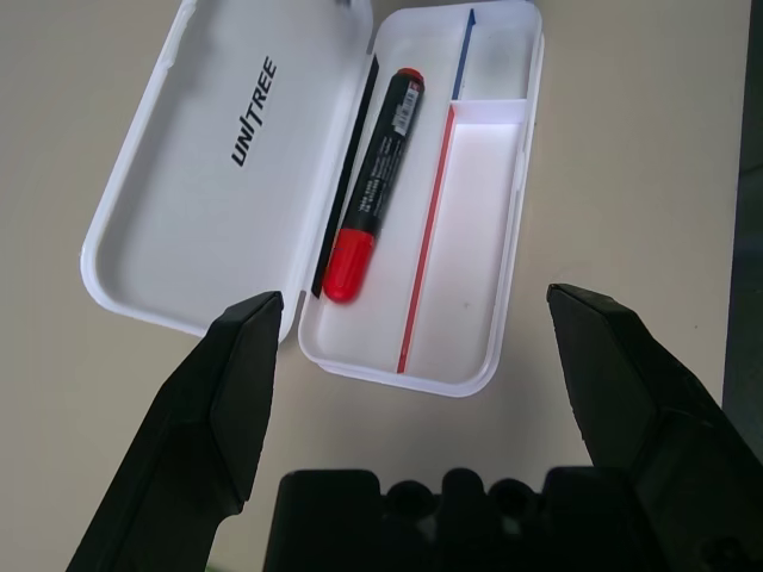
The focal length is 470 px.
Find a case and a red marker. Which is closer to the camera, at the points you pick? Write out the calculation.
Case: at (229, 190), depth ≈ 19.1 cm
Red marker: at (353, 247), depth ≈ 22.6 cm
Compare the depths: 19.1 < 22.6
Closer to the camera: case
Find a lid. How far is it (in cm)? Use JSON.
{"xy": [212, 213], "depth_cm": 18.6}
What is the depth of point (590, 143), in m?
0.225
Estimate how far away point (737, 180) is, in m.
0.203
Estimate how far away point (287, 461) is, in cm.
21.3
